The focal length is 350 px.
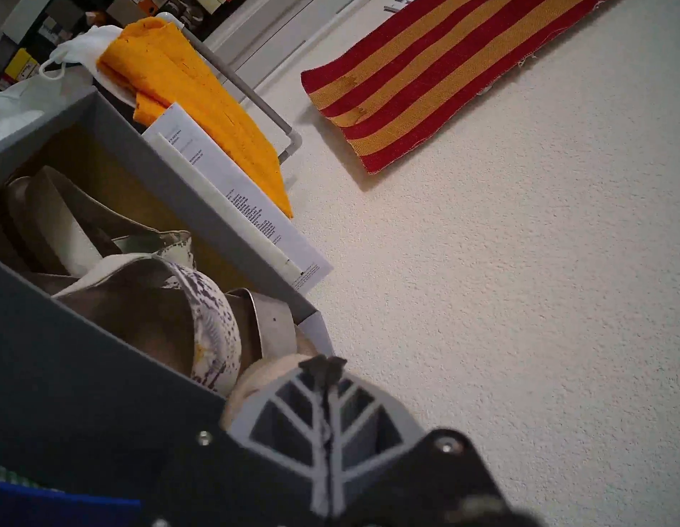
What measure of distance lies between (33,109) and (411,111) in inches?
18.58

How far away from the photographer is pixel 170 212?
0.248m

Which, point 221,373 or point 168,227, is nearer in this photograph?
point 221,373

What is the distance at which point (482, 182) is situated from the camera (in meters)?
0.404

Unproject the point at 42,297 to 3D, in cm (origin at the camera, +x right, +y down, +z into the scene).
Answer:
(-8.8, 1.0, 8.9)

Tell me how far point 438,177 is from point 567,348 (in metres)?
0.252

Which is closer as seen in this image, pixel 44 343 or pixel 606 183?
pixel 44 343

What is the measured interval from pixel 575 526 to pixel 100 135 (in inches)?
17.25

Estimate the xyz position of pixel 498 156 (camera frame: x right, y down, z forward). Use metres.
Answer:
(0.188, -0.128, 0.408)

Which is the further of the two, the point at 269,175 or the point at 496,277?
the point at 269,175

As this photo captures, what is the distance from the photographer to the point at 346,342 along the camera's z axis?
0.403 metres

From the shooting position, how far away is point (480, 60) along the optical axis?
1.619ft

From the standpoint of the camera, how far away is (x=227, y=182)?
28.3 cm

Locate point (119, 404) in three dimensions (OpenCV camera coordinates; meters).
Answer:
(-0.081, 0.052, 0.116)

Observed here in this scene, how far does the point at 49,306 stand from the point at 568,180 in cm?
42.6

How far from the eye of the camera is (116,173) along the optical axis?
0.224m

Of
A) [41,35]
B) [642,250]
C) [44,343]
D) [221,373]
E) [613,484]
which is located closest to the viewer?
[44,343]

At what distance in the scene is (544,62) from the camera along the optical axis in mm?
434

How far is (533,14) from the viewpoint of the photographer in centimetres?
47.4

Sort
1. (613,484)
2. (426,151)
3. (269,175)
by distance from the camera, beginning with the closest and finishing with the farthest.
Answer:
(613,484), (269,175), (426,151)

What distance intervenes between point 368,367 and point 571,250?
232 millimetres

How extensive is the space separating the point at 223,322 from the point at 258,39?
5.572 feet

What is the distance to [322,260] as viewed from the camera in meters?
0.365
